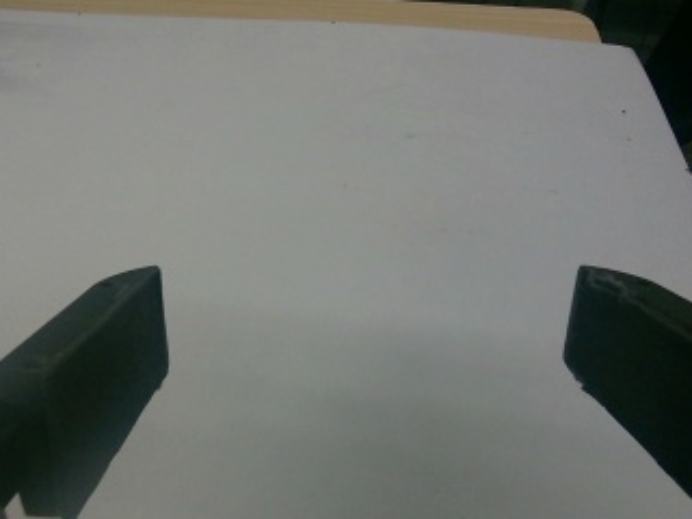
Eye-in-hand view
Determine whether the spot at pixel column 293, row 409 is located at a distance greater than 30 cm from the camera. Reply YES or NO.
NO
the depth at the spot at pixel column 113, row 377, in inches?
3.0
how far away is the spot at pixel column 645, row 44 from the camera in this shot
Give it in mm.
1592
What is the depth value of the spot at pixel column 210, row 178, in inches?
9.2
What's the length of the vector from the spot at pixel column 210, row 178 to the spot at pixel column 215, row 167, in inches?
0.3
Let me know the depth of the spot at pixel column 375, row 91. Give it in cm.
28.3
